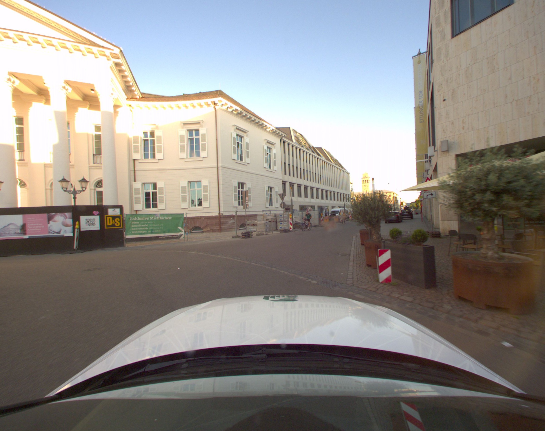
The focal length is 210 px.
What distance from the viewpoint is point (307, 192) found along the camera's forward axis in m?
39.3

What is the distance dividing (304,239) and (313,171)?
3065cm

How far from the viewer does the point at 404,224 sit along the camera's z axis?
70.1ft

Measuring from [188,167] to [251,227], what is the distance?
882 cm

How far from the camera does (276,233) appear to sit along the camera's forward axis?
1713 cm

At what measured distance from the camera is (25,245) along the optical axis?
38.6 ft

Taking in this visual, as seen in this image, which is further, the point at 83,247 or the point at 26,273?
the point at 83,247

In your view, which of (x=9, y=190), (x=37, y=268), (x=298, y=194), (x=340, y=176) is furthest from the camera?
(x=340, y=176)

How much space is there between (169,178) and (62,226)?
10.9m

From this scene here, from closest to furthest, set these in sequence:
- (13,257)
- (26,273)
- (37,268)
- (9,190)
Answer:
(26,273)
(37,268)
(13,257)
(9,190)

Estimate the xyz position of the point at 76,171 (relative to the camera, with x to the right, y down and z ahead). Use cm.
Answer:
(-1746, -388, 1942)

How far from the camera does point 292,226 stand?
1940 centimetres

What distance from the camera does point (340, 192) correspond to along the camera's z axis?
183 feet

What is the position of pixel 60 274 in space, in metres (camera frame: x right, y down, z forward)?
(-5.96, 1.63, 6.17)

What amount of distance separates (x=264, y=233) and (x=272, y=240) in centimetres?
421

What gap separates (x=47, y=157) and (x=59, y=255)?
1388cm

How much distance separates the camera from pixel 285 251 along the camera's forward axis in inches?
358

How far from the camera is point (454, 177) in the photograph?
11.9 feet

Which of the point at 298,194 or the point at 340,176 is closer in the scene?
the point at 298,194

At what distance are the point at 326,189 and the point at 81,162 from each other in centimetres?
3941

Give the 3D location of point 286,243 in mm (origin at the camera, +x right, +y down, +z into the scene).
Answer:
(745, 1498, 11526)

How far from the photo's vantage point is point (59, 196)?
16270 mm

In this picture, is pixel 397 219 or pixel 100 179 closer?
pixel 100 179
